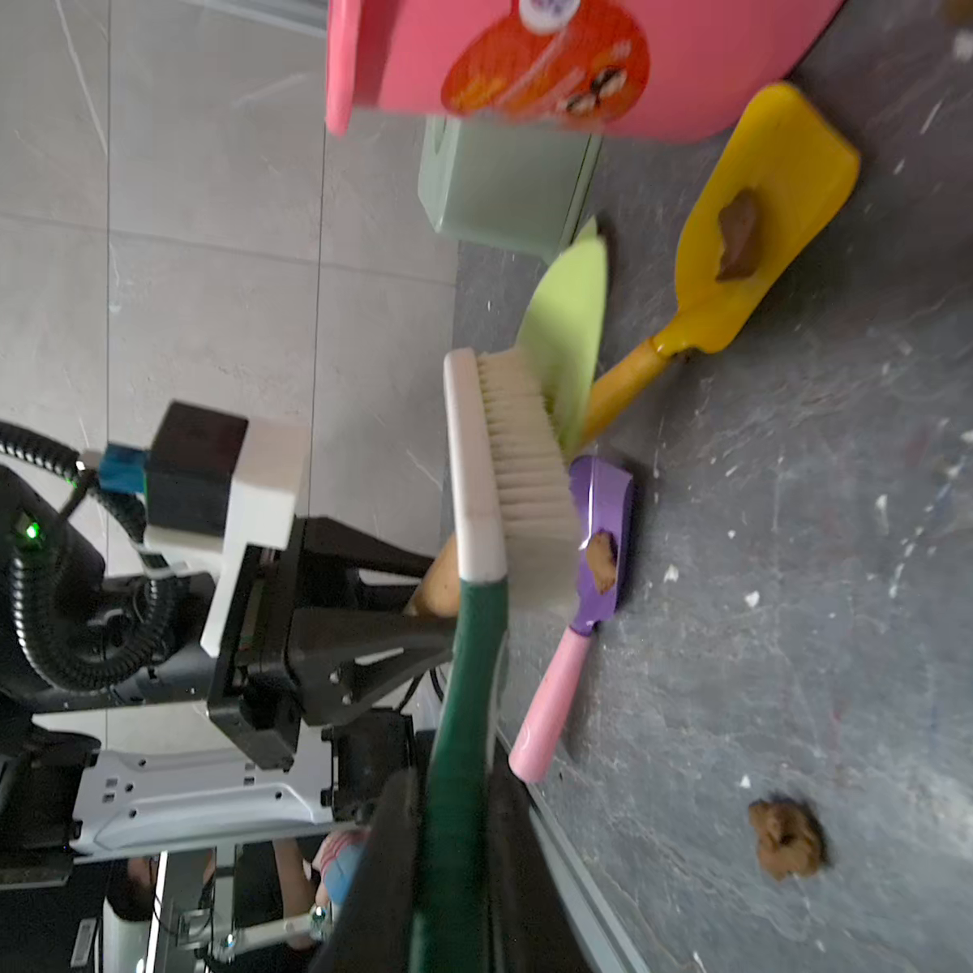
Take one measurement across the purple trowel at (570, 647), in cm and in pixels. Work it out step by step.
Real span ≈ 19.5 cm
Endpoints: (543, 779), (609, 463)
Span in pixels = √((609 − 543)² + (779 − 463)²) = 323 px
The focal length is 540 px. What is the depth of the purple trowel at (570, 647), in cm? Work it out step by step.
Depth = focal length × real span ÷ span in pixels = 540 × 19.5 ÷ 323 = 32.6 cm
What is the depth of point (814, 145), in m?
0.201
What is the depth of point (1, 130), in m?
0.633
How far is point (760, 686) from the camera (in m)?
0.226
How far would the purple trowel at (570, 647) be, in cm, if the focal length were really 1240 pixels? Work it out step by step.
Depth = focal length × real span ÷ span in pixels = 1240 × 19.5 ÷ 323 = 74.9 cm
